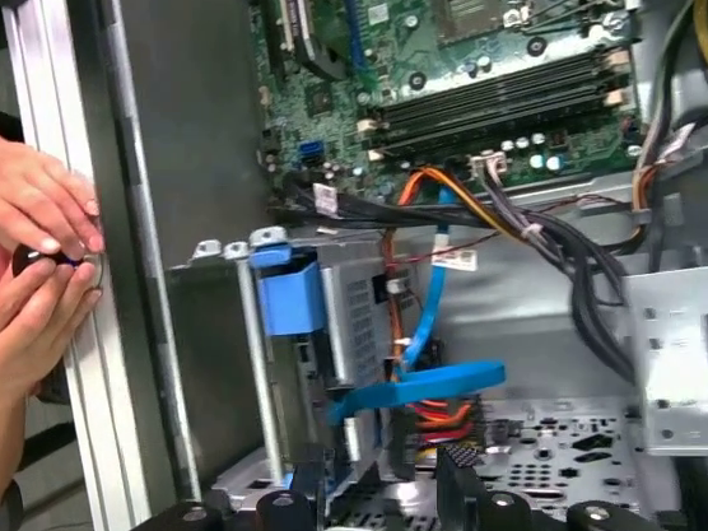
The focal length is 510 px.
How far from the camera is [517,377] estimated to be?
34.0 centimetres

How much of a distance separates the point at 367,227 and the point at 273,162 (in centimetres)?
11.7

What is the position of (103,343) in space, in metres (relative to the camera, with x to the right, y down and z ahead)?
(-0.245, 0.076, 0.491)

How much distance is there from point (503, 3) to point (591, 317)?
0.207 m

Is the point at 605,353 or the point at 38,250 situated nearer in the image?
the point at 605,353

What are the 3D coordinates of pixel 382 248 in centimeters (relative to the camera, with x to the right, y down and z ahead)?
(1.7, -1.0, 29.4)

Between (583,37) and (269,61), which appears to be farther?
(269,61)

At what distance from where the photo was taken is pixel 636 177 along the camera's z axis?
10.98 inches

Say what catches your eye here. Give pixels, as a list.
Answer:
- blue cable (418, 386)

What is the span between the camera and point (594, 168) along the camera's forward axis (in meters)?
0.298

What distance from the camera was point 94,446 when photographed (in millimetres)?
506

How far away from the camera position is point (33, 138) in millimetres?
510

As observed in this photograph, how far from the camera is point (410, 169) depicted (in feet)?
1.091

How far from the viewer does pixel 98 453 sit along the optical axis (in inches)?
19.85

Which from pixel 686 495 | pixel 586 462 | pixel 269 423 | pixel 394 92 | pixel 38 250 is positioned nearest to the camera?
pixel 686 495

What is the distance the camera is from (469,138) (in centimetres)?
31.4

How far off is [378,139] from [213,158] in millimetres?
107

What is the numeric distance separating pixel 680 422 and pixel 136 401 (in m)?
0.223
